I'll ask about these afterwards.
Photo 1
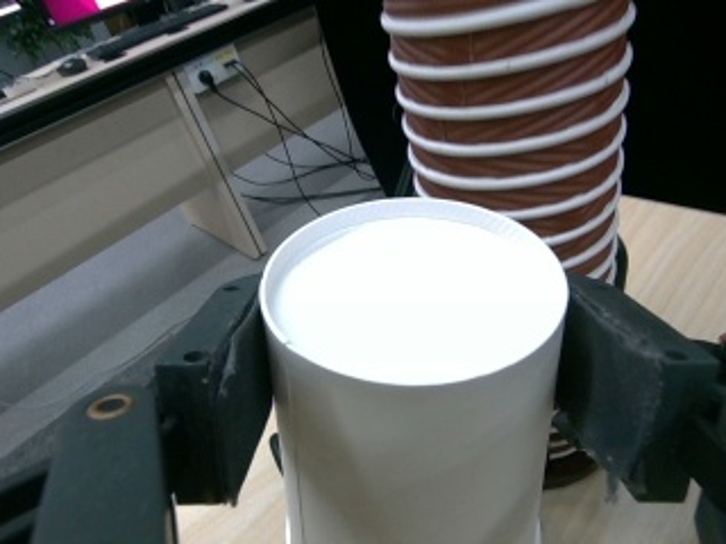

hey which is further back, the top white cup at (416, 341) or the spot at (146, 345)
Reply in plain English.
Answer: The spot at (146, 345) is further away.
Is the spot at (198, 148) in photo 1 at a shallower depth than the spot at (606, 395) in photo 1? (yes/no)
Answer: no
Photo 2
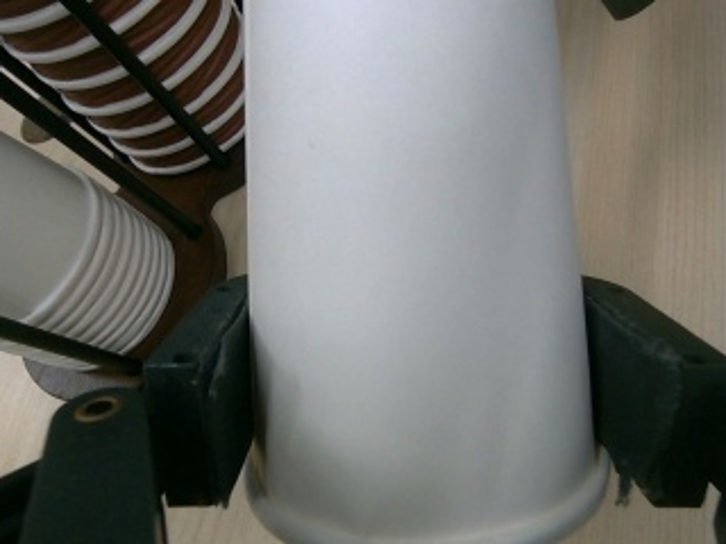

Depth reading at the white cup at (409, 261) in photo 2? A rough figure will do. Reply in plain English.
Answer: Estimated at 0.06 metres.
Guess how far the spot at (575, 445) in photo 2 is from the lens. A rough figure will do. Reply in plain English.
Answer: Close to 0.07 metres.
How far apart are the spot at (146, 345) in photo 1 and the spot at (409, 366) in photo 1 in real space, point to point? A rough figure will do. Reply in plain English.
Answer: It's about 1.59 metres.
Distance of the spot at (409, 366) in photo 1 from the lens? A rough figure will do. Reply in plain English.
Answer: The spot at (409, 366) in photo 1 sits about 0.08 metres away.
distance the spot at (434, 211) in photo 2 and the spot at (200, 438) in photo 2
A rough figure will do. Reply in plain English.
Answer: Best guess: 0.04 metres.
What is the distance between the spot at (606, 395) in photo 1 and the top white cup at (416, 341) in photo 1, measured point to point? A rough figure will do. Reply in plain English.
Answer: It's about 0.03 metres.
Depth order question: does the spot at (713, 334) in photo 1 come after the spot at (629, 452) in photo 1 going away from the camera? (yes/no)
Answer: yes
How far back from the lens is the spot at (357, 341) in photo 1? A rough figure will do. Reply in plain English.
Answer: Depth: 0.08 metres.
